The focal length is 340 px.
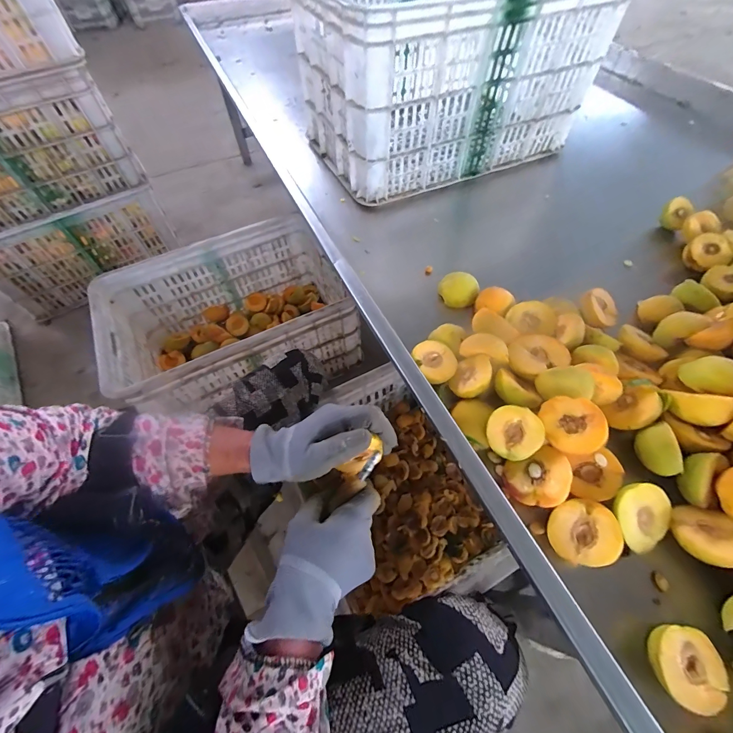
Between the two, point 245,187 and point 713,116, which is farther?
point 245,187

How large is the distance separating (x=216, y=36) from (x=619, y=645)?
197.3cm

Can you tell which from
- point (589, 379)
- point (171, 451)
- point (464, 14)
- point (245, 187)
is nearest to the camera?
point (171, 451)

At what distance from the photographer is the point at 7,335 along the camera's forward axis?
3.319ft

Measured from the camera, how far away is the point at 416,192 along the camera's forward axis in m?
0.670

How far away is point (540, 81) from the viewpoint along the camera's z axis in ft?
1.989

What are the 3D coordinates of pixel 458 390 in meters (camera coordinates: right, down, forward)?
(0.112, 0.029, 0.411)

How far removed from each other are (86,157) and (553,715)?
151.4cm

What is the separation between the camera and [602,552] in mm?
319

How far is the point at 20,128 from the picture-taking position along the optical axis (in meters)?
0.757

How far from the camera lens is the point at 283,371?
523 millimetres

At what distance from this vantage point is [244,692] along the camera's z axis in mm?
239

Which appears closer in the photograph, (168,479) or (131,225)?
(168,479)

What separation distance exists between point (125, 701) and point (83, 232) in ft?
3.732

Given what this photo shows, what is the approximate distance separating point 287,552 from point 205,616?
147 millimetres

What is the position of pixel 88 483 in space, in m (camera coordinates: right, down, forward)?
(-0.252, 0.107, 0.307)

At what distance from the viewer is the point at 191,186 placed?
1.373m

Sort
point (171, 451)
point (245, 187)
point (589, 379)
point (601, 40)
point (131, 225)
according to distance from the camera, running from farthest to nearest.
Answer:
point (245, 187) → point (131, 225) → point (601, 40) → point (589, 379) → point (171, 451)

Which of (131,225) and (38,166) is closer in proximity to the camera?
(38,166)

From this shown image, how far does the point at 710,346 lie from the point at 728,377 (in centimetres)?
6.9

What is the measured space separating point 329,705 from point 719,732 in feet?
1.023

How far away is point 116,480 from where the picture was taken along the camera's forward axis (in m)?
0.316

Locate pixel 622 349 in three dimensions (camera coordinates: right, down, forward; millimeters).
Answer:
(341, -23, 450)
